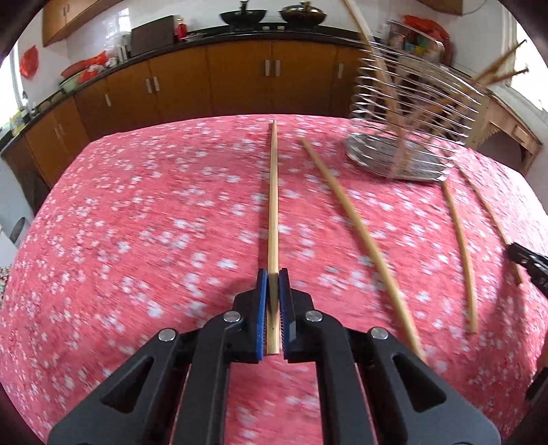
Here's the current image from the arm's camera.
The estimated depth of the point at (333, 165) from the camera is 19.8cm.
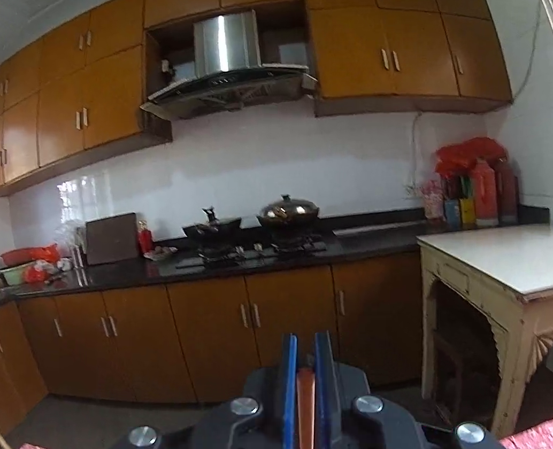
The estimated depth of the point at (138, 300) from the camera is 139.0cm.
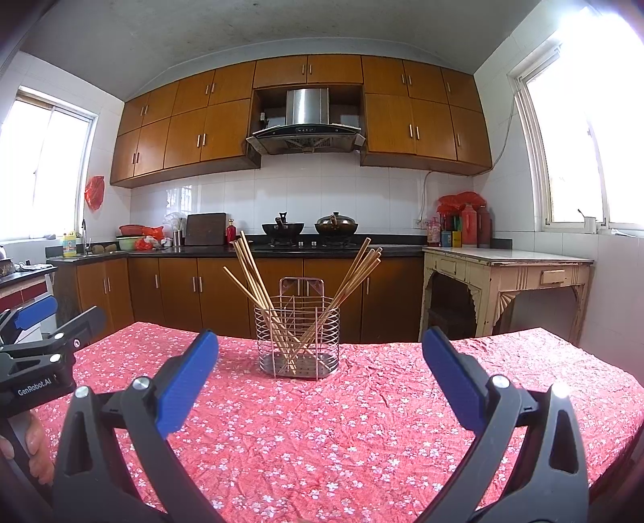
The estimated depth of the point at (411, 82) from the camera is 149.3cm.
